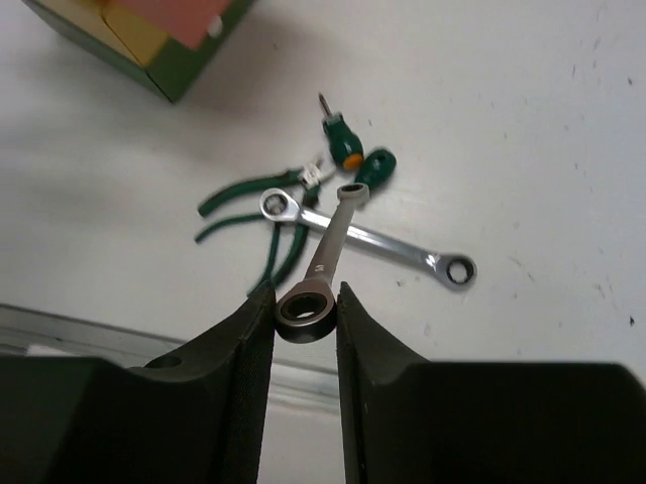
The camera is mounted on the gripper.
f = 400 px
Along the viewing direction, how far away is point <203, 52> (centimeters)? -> 44.9 cm
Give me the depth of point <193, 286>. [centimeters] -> 42.6 cm
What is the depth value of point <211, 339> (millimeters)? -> 92 mm
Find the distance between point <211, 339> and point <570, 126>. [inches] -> 18.7 in
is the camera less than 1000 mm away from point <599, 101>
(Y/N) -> Y
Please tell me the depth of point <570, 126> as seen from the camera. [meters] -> 0.428 m
